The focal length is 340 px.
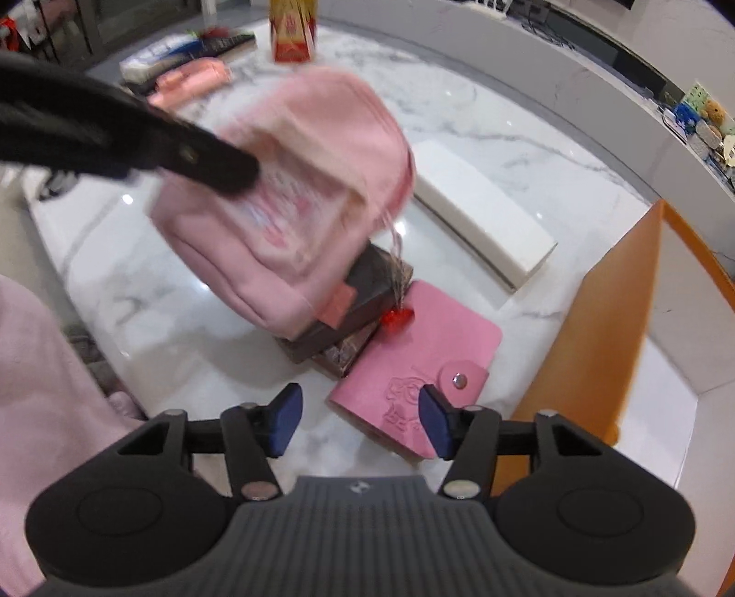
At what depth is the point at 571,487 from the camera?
0.049 meters

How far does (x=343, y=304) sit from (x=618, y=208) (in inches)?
15.97

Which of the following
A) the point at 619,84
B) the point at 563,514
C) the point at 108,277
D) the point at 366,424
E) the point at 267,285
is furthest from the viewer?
the point at 619,84

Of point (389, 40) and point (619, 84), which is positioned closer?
point (619, 84)

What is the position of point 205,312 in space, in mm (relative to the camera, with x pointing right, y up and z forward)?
(-115, -2, 231)

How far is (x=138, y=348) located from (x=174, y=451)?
7.66 inches

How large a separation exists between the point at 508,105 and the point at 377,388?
1.513ft

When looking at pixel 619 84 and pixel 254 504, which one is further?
pixel 619 84

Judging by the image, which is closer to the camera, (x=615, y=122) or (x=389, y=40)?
(x=615, y=122)

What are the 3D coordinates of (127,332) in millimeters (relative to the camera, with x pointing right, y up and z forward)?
(-179, -17, 216)

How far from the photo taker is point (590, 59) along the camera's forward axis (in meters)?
1.061

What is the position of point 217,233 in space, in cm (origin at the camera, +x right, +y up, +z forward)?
(-5.8, 3.1, 12.7)

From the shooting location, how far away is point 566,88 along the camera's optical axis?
110.7cm

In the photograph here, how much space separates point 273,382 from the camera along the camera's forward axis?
0.215 m

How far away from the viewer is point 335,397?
7.86 inches

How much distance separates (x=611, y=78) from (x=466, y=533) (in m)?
1.822

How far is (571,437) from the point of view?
0.070 metres

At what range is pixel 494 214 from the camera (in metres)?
0.260

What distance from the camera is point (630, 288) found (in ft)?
0.532

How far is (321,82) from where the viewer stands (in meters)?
0.135

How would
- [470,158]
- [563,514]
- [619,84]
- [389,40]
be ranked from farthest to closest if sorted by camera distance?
[389,40], [619,84], [470,158], [563,514]

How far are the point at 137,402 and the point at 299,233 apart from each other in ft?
0.574

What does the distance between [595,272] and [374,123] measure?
8.99 inches
